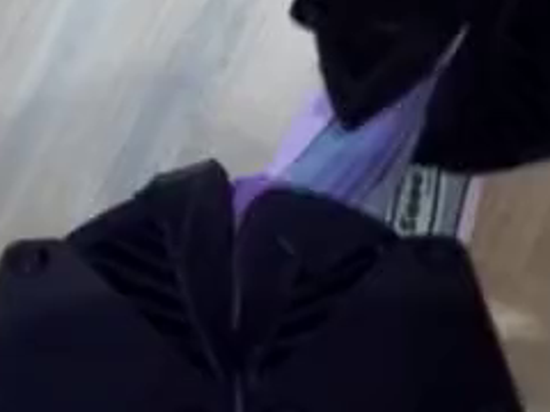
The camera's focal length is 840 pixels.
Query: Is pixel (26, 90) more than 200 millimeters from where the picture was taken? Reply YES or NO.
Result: YES
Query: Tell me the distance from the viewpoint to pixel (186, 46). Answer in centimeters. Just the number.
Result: 33.7
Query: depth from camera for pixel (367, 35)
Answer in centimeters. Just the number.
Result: 21.4
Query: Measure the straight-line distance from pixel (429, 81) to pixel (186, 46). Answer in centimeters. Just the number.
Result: 13.4
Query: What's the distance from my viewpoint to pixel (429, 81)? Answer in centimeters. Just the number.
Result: 23.4
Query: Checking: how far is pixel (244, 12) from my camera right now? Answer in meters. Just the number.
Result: 0.336
